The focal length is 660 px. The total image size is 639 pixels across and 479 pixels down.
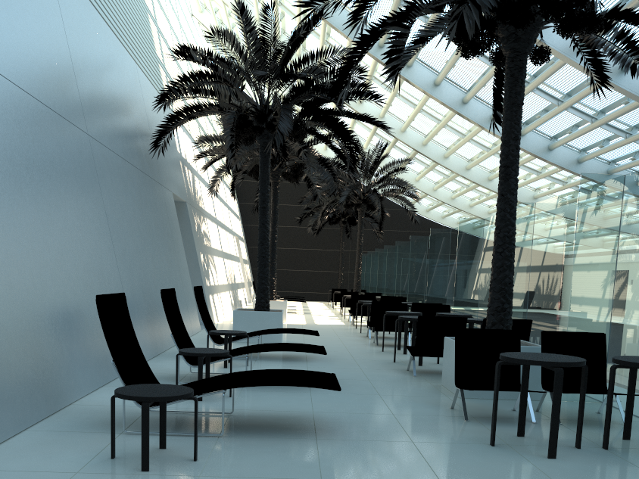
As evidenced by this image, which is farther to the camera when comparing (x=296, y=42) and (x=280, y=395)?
(x=296, y=42)

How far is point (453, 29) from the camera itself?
22.3ft

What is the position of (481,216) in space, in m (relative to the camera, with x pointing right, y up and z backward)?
(7.74, 1.05, -32.38)

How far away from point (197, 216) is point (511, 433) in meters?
14.7

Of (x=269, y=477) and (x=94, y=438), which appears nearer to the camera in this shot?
(x=269, y=477)

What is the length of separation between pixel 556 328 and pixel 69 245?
21.5ft

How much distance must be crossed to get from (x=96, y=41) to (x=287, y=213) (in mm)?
27368

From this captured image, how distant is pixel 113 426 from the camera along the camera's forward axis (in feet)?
15.0

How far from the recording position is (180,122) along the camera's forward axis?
13521mm

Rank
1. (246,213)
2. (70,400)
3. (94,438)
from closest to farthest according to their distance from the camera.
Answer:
(94,438) → (70,400) → (246,213)

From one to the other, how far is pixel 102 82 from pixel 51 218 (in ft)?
15.0

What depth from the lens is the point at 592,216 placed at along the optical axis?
25.6ft

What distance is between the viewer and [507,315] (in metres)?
8.18

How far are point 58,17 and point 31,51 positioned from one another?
172 centimetres

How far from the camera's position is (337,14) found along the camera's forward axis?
66.4ft

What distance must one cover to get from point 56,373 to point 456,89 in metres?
16.4

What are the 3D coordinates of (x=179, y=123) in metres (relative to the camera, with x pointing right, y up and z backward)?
(-2.75, 2.21, -13.54)

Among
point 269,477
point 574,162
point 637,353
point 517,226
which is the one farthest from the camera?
point 574,162

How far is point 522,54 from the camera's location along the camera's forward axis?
8.41 meters

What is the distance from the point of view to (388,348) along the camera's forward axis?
1315 centimetres

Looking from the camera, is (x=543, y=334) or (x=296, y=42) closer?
(x=543, y=334)

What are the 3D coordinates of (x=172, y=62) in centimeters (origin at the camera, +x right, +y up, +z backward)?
(-442, 520, -2111)

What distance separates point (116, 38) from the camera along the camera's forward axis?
1315 centimetres
